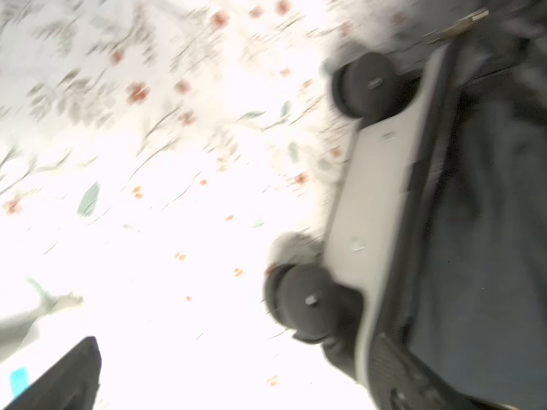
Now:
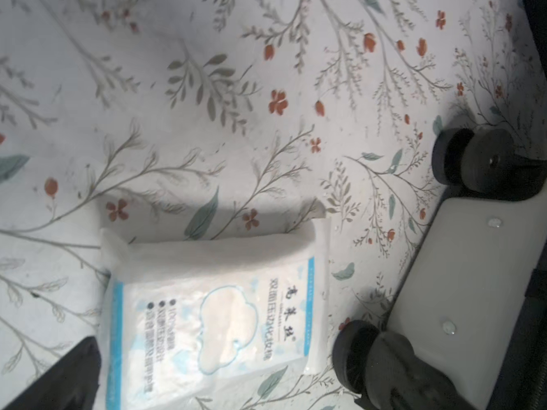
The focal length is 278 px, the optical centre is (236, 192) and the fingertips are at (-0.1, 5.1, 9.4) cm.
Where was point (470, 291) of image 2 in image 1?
[371, 206]
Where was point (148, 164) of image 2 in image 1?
[30, 167]
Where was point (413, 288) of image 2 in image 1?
[338, 223]
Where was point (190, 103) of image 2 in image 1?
[53, 115]
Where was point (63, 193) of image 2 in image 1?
out of view
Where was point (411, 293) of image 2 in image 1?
[336, 228]
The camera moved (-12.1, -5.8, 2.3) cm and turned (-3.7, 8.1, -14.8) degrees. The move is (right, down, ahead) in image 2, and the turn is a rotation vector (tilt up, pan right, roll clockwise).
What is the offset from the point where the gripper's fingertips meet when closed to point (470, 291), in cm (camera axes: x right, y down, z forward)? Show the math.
Same point in image 1: (371, 206)
Lens distortion: small
With the camera's turn undone = (371, 206) rotated by (3.7, -8.1, 14.8) degrees = (320, 215)
Parallax in x = 320 - 470 = -150 px
Pixels from centre = 320 - 236 = 84 px
Depth = (focal length · move right - pixels from centre · move ahead) / parallax = (278 · (-12.1) - 84 · 2.3) / (-150) = (-3363.8 - 193.2) / (-150) = -3557 / (-150) = 23.7 cm
Right of the camera ≈ 20.1 cm
Down from the camera ≈ 7.9 cm
Offset = (right, down, depth) - fingertips = (20.1, 7.9, 23.7) - (-0.1, 5.1, 9.4) = (20.2, 2.8, 14.3) cm
Between the fingers? no
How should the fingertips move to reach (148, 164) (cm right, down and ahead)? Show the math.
Same point in image 1: (30, 167)
Lens distortion: small
With the camera's turn undone = (30, 167) rotated by (3.7, -8.1, 14.8) degrees = (-24, 80)
Parallax in x = -24 - 148 = -172 px
Pixels from centre = -24 - 236 = -260 px
Depth = (focal length · move right - pixels from centre · move ahead) / parallax = (278 · (-12.1) - (-260) · 2.3) / (-172) = (-3363.8 - (-598)) / (-172) = -2765.8 / (-172) = 16.1 cm
Right of the camera = (x - centre x) · depth / focal length = (148 - 236) · 16.1 / 278 = -5.1 cm
Down from the camera = (y - centre y) · depth / focal length = (164 - 192) · 16.1 / 278 = -1.6 cm
Offset = (right, down, depth) - fingertips = (-5.1, -1.6, 16.1) - (-0.1, 5.1, 9.4) = (-5.0, -6.7, 6.7) cm
Between the fingers? no
